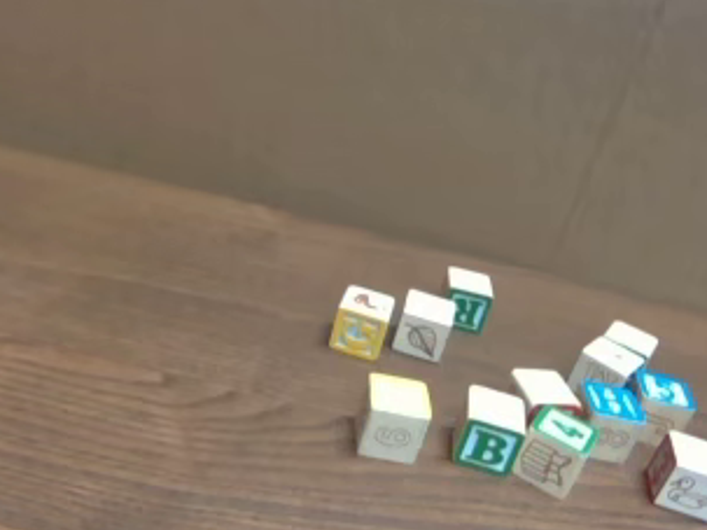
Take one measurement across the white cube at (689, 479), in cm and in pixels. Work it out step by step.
Real size: about 4.0 cm
Opposite edges: (679, 513), (703, 439)
Size in the image = sqrt((703 - 679)^2 + (513 - 439)^2) = 78 px
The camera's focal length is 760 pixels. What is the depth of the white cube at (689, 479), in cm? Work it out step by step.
Depth = focal length * real size / size in the image = 760 * 4.0 / 78 = 39.0 cm
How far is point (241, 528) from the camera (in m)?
0.324
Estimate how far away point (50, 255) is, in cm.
48.8
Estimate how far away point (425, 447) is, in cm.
39.7
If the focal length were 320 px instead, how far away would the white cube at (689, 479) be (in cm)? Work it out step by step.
Depth = focal length * real size / size in the image = 320 * 4.0 / 78 = 16.4 cm
